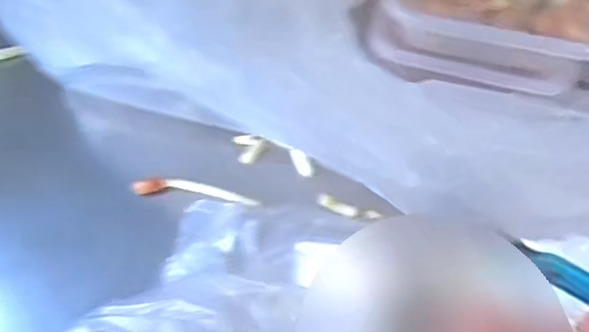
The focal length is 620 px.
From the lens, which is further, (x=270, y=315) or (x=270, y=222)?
(x=270, y=222)

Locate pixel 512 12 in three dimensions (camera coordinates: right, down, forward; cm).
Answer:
(10.5, -7.4, 29.6)

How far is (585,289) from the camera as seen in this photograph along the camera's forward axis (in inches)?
11.18

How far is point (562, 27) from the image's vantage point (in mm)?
293

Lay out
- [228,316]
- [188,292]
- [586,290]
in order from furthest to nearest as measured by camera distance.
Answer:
[188,292]
[228,316]
[586,290]

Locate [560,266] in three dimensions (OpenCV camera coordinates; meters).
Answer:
(0.124, 0.047, 0.286)

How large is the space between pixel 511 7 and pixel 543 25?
0.058ft

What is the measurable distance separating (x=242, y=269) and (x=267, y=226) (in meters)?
0.03

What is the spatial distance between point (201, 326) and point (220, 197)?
0.481 feet

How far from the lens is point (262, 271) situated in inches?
16.63

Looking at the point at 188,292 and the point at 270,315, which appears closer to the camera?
the point at 270,315

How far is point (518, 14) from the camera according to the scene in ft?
0.97

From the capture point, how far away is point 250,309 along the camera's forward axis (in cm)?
34.1

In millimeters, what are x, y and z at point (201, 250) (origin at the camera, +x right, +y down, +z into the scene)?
(-65, 58, 426)

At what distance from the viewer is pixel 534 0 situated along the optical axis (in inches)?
11.75

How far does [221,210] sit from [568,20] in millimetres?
261

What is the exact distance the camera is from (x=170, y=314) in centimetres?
32.3

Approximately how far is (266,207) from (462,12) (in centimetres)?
20.3

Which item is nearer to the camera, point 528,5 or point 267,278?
point 528,5

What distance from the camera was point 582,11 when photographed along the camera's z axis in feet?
0.96

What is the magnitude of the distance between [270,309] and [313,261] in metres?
0.09

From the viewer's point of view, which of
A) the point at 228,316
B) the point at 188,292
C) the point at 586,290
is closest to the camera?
the point at 586,290

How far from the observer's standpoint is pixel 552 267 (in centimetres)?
28.7
